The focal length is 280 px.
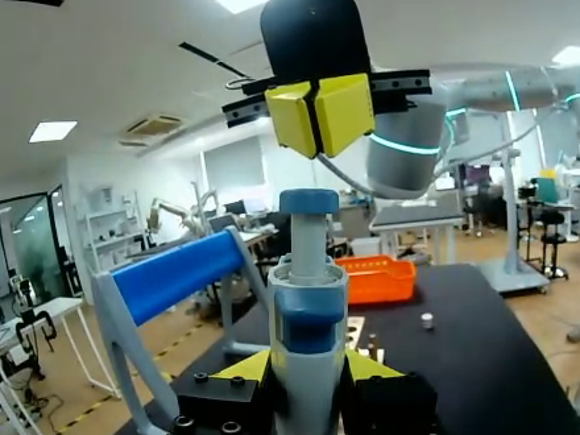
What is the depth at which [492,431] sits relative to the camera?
0.198 meters

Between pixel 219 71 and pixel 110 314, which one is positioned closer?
pixel 110 314

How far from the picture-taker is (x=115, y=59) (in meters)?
1.889

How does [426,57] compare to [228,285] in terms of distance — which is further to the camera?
[426,57]

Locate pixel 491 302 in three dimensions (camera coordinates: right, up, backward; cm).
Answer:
(47.7, -19.1, -51.8)

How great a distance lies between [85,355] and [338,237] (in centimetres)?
375.1

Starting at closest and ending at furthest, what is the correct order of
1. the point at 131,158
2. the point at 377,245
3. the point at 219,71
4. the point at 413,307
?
the point at 413,307, the point at 219,71, the point at 377,245, the point at 131,158

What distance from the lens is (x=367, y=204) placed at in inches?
162.88

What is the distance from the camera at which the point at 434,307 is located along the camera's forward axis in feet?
1.886

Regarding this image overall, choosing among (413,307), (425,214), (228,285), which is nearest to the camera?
(228,285)

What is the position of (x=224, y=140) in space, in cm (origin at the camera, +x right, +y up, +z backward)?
(-142.8, 170.3, -587.5)

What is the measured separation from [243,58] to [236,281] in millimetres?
2398

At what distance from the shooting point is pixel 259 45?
2441 millimetres

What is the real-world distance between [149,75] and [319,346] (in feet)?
10.522

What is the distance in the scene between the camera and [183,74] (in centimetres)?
267.8

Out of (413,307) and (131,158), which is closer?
(413,307)

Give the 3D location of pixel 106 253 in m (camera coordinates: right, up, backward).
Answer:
(-3.086, -0.520, -3.934)

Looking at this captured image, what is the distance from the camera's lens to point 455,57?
2.835 metres

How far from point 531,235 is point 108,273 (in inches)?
189.91

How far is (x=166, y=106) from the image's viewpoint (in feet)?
11.183

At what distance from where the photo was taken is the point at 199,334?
2317 millimetres

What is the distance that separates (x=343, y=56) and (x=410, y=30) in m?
3.121

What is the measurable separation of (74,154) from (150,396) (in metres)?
4.305
